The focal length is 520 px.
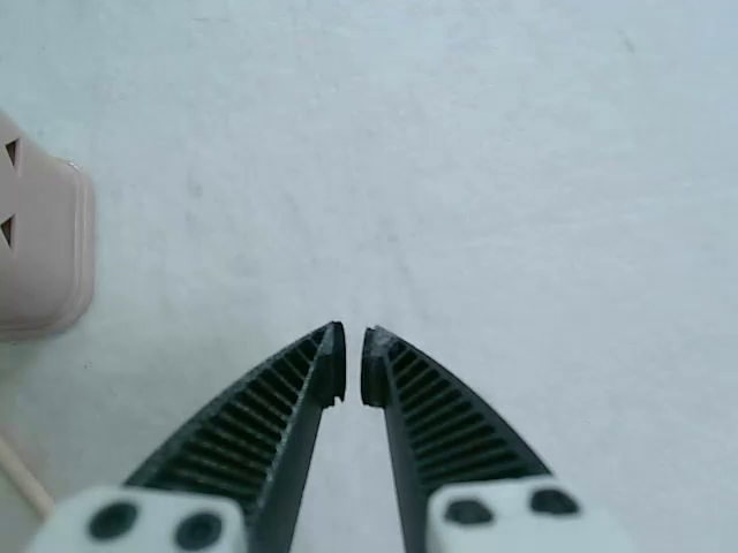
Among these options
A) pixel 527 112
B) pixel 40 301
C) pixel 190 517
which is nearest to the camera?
pixel 190 517

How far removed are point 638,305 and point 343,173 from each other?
0.411 feet

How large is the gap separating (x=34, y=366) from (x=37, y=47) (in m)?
0.140

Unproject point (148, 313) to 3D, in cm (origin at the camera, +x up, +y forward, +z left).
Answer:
(-1.7, 19.8, 8.1)

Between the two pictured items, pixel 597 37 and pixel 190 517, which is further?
pixel 597 37

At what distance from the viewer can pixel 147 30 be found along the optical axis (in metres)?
0.231

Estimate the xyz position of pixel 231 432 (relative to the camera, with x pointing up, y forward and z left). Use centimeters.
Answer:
(-3.0, 9.6, 2.4)

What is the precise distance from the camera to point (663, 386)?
192mm

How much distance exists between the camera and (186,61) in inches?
8.94

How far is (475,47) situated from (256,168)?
0.109 meters

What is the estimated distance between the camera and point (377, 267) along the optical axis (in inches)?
8.01

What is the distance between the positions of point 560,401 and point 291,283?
109 millimetres

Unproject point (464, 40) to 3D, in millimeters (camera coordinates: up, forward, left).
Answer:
(100, 230, -44)

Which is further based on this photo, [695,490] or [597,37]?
[597,37]

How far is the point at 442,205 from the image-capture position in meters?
0.210

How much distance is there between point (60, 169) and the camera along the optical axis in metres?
0.193

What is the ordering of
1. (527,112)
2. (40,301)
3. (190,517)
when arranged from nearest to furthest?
(190,517)
(40,301)
(527,112)

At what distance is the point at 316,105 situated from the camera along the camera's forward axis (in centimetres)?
22.2

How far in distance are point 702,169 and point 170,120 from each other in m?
0.220

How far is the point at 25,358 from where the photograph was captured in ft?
0.636

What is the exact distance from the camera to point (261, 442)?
0.094 m

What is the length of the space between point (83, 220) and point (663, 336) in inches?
8.80
